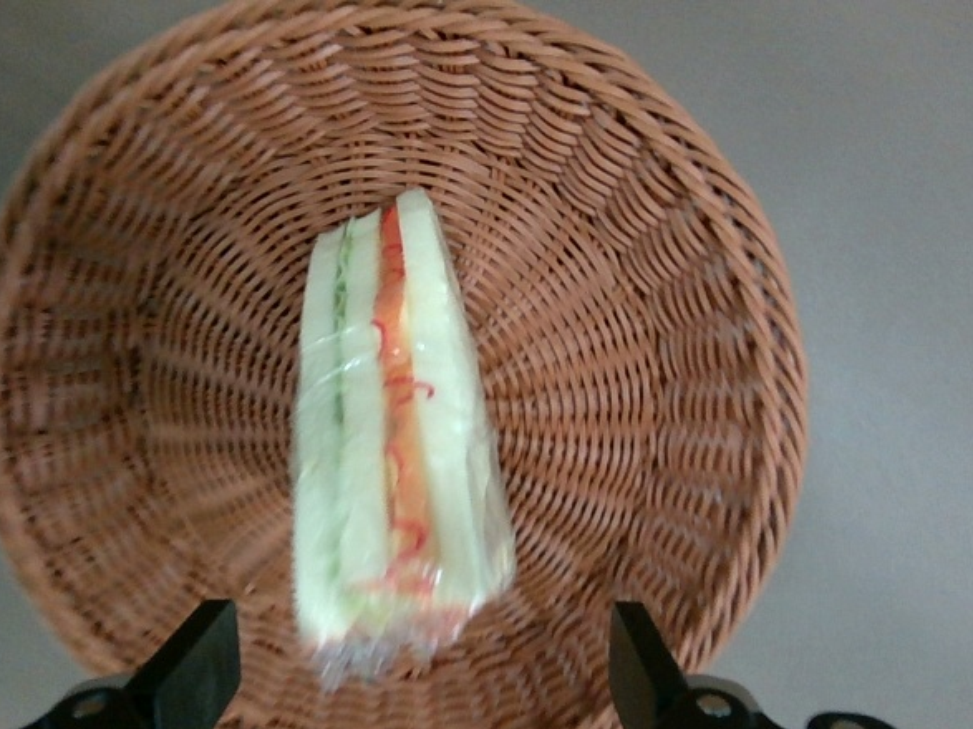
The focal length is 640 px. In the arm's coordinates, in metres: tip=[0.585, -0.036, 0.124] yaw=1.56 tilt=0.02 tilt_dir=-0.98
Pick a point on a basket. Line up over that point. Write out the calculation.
Basket: pixel (638, 383)
Going straight down, the gripper lands at: (429, 612)
Error right in the image ≈ 0.076 m
Error up in the image ≈ 0.043 m
Image right, in the arm's axes = (cos(yaw), sin(yaw)) = (cos(1.56), sin(1.56)) = (0.011, 1.000)
Image up, in the arm's axes = (-sin(yaw), cos(yaw)) = (-1.000, 0.011)
Move = error right * image right + error up * image up = 0.076 * (0.011, 1.000) + 0.043 * (-1.000, 0.011) = (-0.042, 0.076) m
New position = tip + move = (0.585, -0.036) + (-0.042, 0.076) = (0.543, 0.040) m
Length of the move = sqrt((-0.042)^2 + 0.076^2) = 0.087 m
Lined up to begin with (within 0.02 m)? 0.087 >= 0.02, so no
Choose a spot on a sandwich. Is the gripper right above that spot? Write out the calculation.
Sandwich: pixel (392, 481)
Going straight down, the gripper lands at: (429, 612)
Error right in the image ≈ -0.009 m
Error up in the image ≈ 0.032 m
Image right, in the arm's axes = (cos(yaw), sin(yaw)) = (cos(1.56), sin(1.56)) = (0.011, 1.000)
Image up, in the arm's axes = (-sin(yaw), cos(yaw)) = (-1.000, 0.011)
Move = error right * image right + error up * image up = -0.009 * (0.011, 1.000) + 0.032 * (-1.000, 0.011) = (-0.032, -0.009) m
New position = tip + move = (0.585, -0.036) + (-0.032, -0.009) = (0.553, -0.045) m
Length of the move = sqrt((-0.032)^2 + (-0.009)^2) = 0.033 m
Lined up (within 0.02 m)? 0.033 >= 0.02, so no
